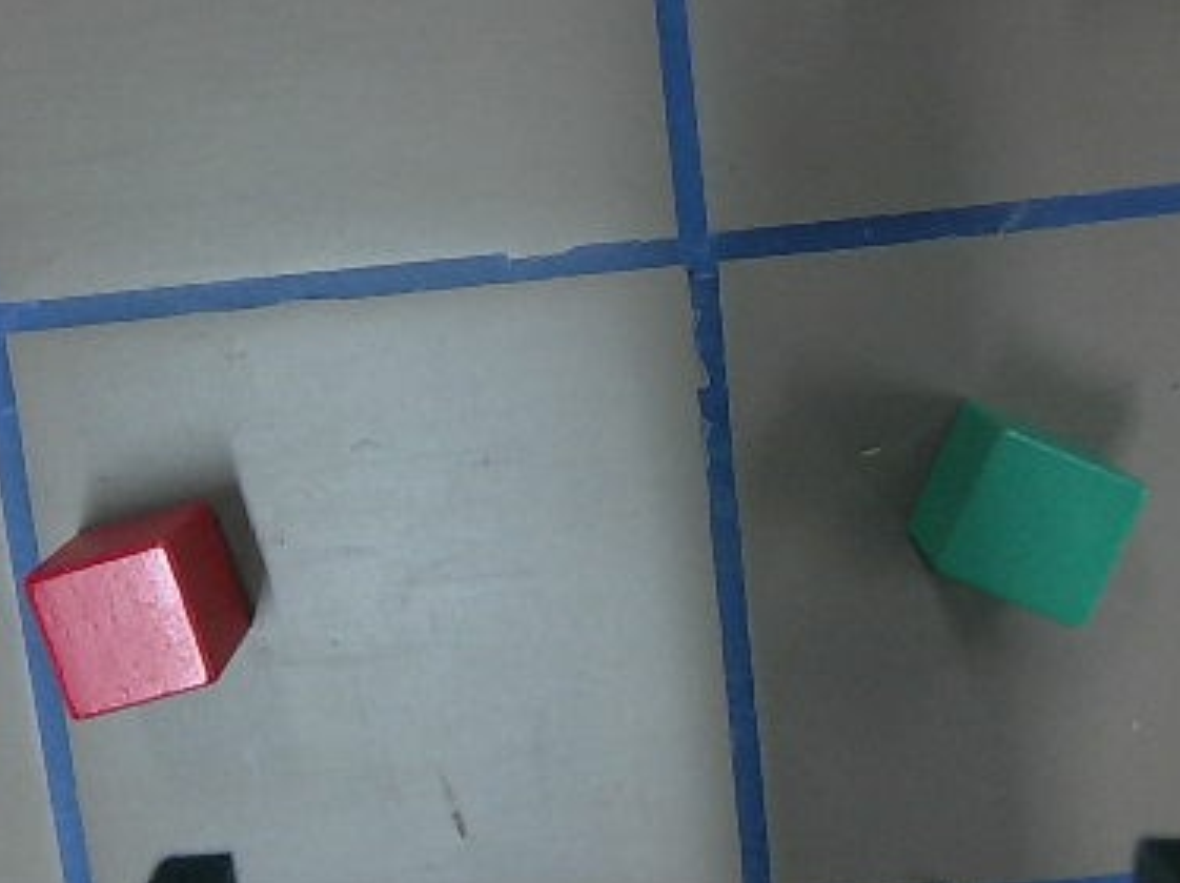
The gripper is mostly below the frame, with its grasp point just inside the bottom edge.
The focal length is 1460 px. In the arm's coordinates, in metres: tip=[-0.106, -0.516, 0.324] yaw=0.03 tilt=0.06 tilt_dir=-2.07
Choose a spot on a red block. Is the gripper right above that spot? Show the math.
Red block: pixel (143, 607)
Spot straight below the gripper: (630, 364)
Gap right in the image ≈ -0.153 m
Gap up in the image ≈ -0.069 m
Image right, in the arm's axes = (cos(yaw), sin(yaw)) = (cos(0.03), sin(0.03)) = (1.000, 0.030)
Image up, in the arm's axes = (-sin(yaw), cos(yaw)) = (-0.030, 1.000)
Move = gap right × image right + gap up × image up = -0.153 × (1.000, 0.030) + (-0.069) × (-0.030, 1.000) = (-0.151, -0.074) m
Target = tip + move = (-0.106, -0.516) + (-0.151, -0.074) = (-0.257, -0.590) m
Distance to move = √((-0.151)² + (-0.074)²) = 0.168 m
Lined up (within 0.02 m)? 0.168 ≥ 0.02, so no
